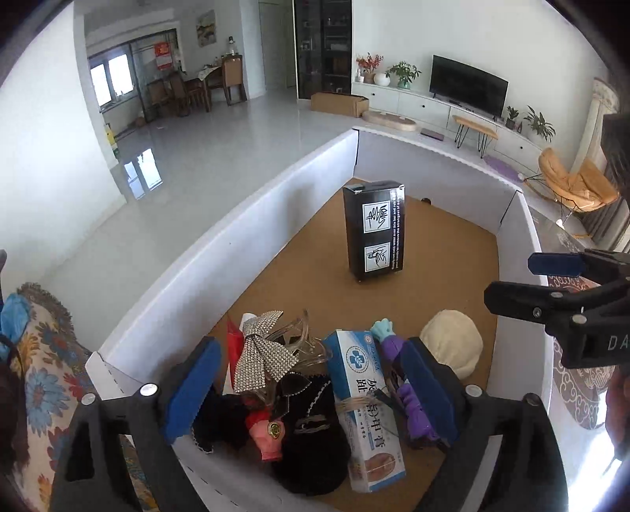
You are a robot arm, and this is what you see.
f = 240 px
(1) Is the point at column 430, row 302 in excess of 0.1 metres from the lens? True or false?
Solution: true
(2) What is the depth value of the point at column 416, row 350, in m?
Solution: It's about 0.092 metres away.
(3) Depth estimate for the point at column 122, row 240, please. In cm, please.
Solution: I'd say 123.5 centimetres.
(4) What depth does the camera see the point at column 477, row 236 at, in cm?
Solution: It's about 31.2 centimetres away.
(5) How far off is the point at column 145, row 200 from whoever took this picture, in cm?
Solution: Somewhere near 150.4 centimetres.
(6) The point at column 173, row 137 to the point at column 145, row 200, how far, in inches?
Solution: Close to 61.8 inches.
